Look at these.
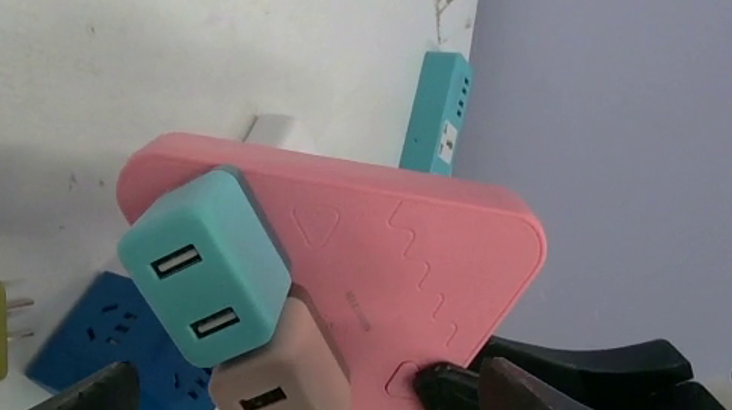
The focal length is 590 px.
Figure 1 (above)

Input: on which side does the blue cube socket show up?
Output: left
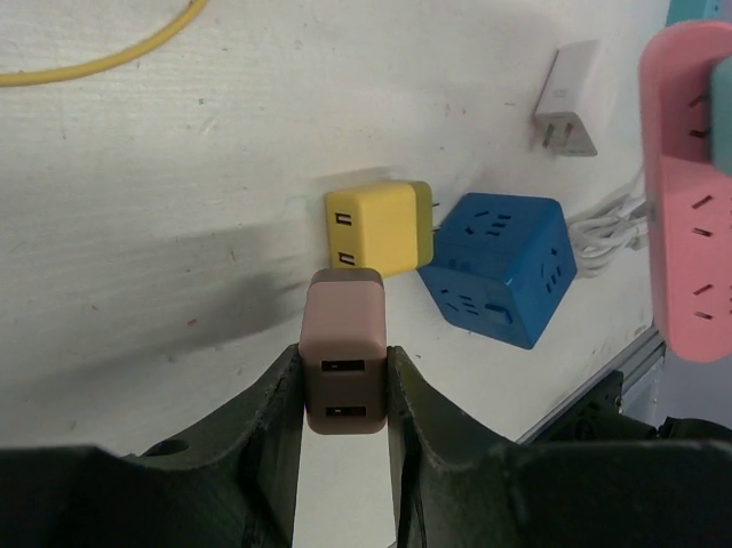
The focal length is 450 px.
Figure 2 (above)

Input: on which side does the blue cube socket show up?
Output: right
